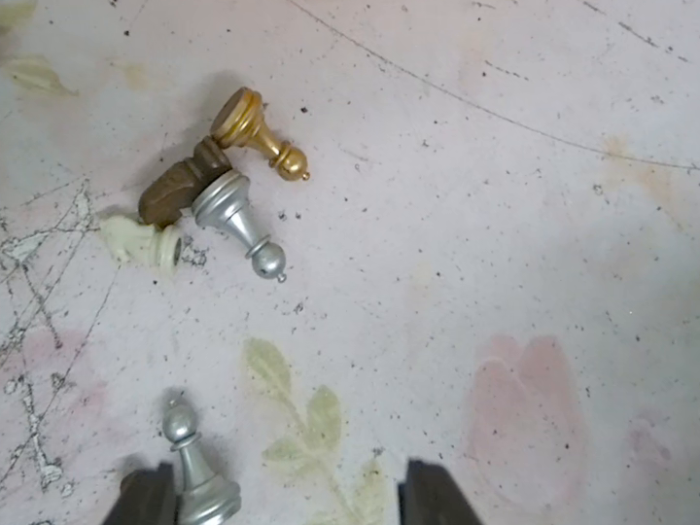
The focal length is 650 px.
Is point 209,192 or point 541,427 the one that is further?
point 541,427

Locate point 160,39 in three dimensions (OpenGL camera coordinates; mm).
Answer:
(-78, 85, -250)

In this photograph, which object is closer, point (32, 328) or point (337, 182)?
point (32, 328)

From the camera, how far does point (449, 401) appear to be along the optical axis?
0.937ft

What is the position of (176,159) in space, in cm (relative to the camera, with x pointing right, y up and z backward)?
(-7.0, 3.9, -25.4)

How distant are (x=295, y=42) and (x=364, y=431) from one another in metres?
0.15

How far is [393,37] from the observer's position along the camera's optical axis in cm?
27.5

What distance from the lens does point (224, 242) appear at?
10.24 inches

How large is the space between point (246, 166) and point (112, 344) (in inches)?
3.23

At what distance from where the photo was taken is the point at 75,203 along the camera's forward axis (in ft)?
0.80

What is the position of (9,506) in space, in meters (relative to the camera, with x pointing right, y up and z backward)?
(-0.125, -0.081, -0.244)

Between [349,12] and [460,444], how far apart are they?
0.17 m

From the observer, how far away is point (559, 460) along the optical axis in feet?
0.98

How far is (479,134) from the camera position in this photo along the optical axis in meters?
0.29

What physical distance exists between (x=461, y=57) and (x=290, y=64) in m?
0.08

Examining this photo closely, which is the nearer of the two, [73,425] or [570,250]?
[73,425]

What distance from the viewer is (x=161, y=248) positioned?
9.37 inches

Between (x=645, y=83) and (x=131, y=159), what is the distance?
9.14 inches

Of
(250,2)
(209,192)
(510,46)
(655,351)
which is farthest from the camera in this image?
(655,351)

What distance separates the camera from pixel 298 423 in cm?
27.0

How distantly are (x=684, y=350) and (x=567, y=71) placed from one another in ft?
0.41

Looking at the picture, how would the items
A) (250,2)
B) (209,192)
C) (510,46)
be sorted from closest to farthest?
1. (209,192)
2. (250,2)
3. (510,46)

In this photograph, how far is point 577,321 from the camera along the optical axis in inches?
11.79
